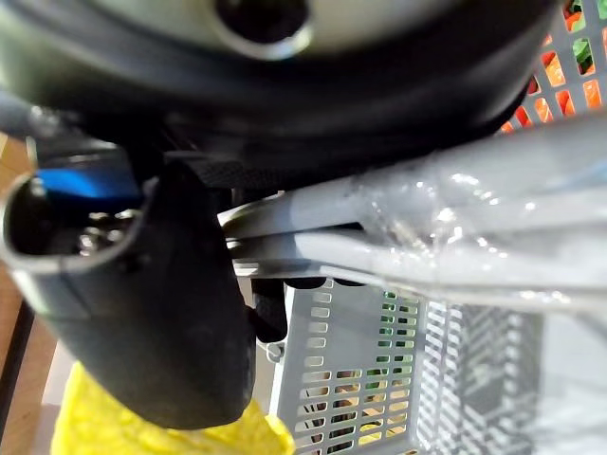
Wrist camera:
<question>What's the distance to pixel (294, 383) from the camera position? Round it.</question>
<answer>0.22 m.</answer>
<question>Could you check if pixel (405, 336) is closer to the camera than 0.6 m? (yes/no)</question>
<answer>Yes.</answer>
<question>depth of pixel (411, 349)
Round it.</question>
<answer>0.29 m.</answer>
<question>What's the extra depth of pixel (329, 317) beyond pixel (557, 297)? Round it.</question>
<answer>0.19 m.</answer>
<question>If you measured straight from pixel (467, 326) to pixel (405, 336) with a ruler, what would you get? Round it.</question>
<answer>0.06 m.</answer>
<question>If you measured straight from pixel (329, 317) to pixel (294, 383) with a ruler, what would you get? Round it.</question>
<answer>0.06 m.</answer>
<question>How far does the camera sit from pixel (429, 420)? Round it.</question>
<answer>0.30 m.</answer>
